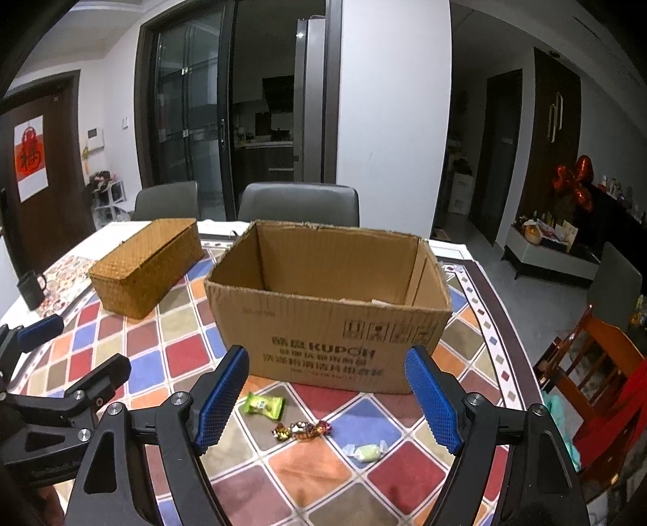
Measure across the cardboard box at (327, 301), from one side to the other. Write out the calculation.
Actual size: about 20.0 cm
Opposite edges: (319, 385), (335, 227)
Apparent size = sqrt((335 - 319)^2 + (385 - 227)^2) = 159 px
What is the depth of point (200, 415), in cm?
6.4
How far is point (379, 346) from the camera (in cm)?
22.3
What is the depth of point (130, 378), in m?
0.260
